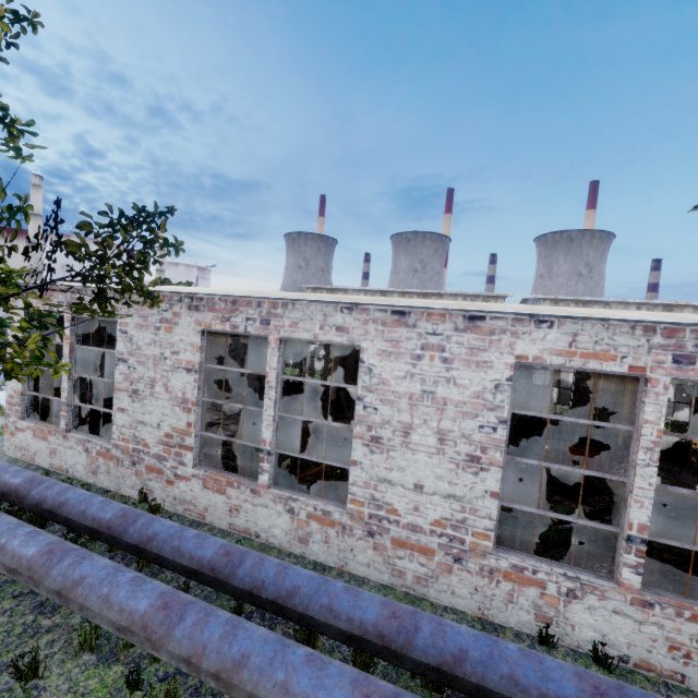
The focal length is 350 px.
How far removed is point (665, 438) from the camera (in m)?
14.7

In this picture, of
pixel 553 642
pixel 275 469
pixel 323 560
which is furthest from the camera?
pixel 275 469

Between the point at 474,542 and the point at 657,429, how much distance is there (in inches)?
125

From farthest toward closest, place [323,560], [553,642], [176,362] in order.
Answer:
[176,362] → [323,560] → [553,642]

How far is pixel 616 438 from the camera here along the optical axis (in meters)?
15.1

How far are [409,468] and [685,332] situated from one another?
4.44 meters

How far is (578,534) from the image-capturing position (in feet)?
21.6

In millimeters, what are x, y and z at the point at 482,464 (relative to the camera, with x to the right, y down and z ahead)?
(2185, 1882, 5707)

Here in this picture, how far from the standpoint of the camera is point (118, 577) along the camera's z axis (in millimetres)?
4258

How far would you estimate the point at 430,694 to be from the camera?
446cm

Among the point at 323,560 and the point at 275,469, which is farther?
the point at 275,469

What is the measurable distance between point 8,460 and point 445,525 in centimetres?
1192

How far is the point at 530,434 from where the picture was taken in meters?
15.4

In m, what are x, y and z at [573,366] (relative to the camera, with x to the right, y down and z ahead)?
(3.43, 0.28, 5.34)

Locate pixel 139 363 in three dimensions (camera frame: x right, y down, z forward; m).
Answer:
(-5.00, 0.35, 8.31)

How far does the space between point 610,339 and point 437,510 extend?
3800 millimetres

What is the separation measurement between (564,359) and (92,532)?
7.85 metres

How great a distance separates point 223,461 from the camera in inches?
427

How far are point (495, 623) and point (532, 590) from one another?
0.85 metres

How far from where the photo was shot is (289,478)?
834cm

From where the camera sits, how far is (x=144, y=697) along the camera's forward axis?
3.97m

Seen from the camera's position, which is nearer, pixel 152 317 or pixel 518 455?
pixel 152 317
